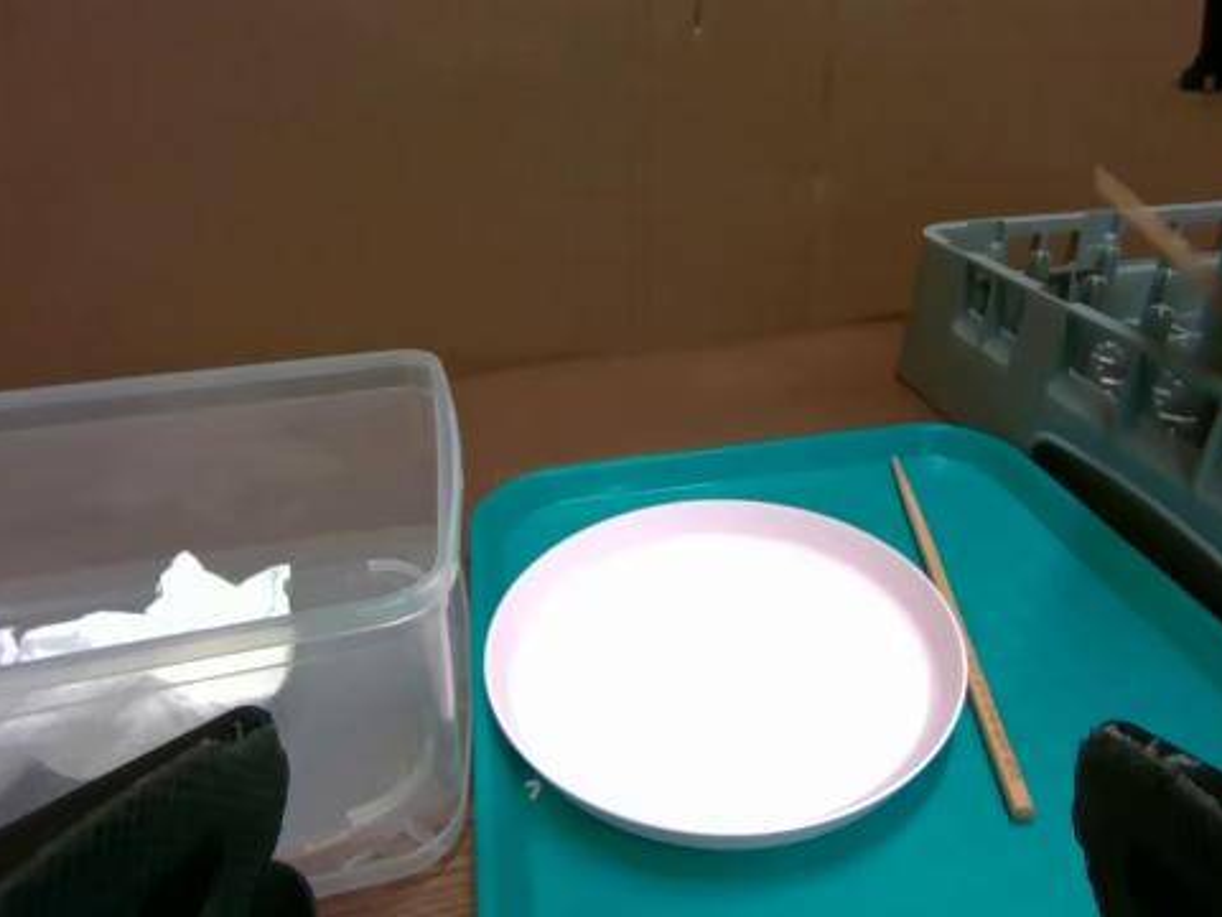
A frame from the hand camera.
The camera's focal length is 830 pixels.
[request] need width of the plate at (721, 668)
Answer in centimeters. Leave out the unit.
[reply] 18.1
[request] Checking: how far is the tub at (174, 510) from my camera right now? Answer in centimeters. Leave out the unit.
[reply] 36.6
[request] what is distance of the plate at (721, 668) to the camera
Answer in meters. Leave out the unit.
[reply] 0.334
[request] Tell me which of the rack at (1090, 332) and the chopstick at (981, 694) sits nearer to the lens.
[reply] chopstick
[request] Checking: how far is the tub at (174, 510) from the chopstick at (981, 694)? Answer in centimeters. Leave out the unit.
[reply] 35.3
